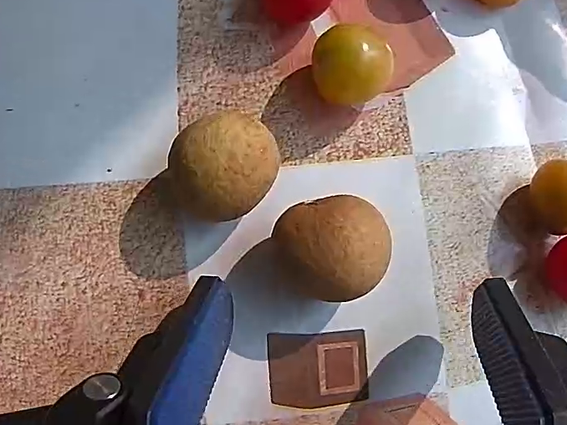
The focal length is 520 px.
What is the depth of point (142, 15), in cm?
14.0
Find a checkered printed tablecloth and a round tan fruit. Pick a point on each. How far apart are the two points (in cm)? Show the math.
Checkered printed tablecloth: at (79, 60), depth ≈ 13.3 cm
Round tan fruit: at (332, 248), depth ≈ 11.0 cm
Gap across the image ≈ 8.8 cm
Depth gap = 13.3 − 11.0 = 2.3 cm
Straight-line distance = √(gap across the image² + depth gap²) = √(8.8² + 2.3²) = 9.1 cm
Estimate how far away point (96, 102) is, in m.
0.131
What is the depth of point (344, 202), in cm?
11.6
